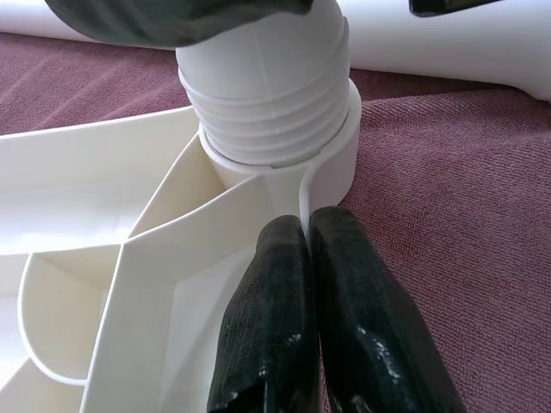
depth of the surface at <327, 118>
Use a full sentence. Measured from the camera, the surface at <327, 118> is 99 mm away.
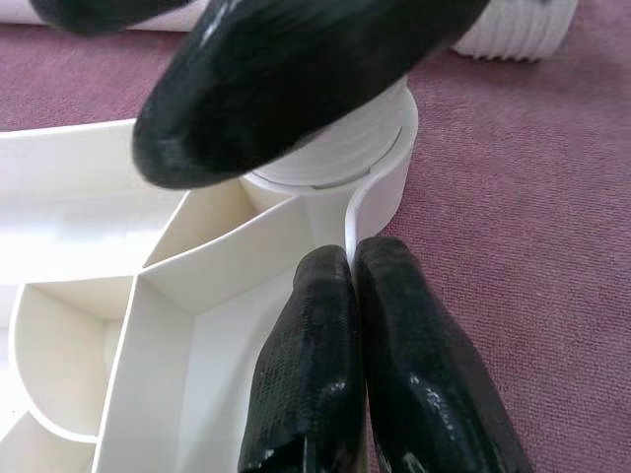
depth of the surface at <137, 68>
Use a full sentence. Measured from the camera, the surface at <137, 68> is 236 mm away.
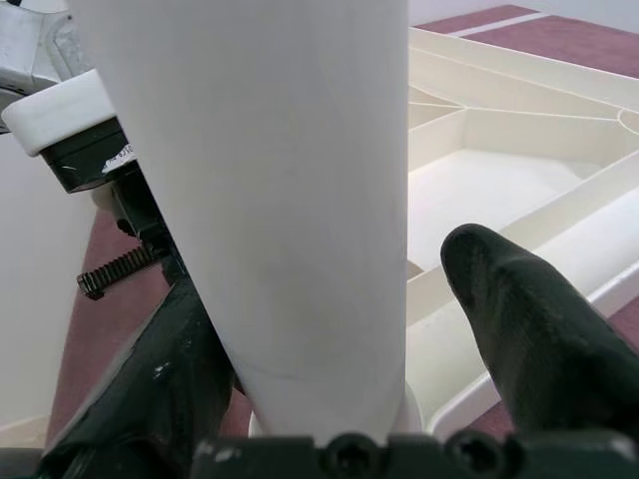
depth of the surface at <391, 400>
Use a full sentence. Measured from the camera, the surface at <391, 400> is 83 mm away.
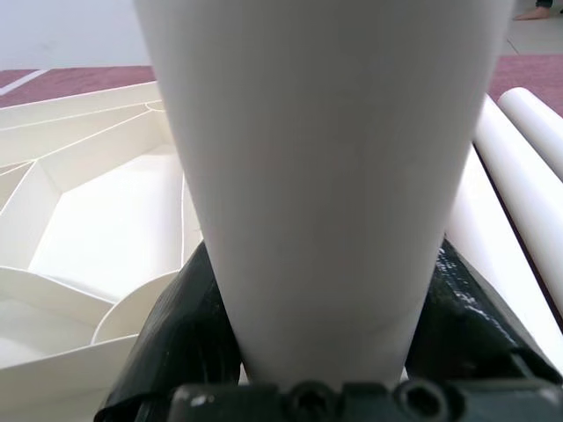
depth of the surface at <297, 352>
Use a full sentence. Measured from the camera, the surface at <297, 352> is 60 mm away.
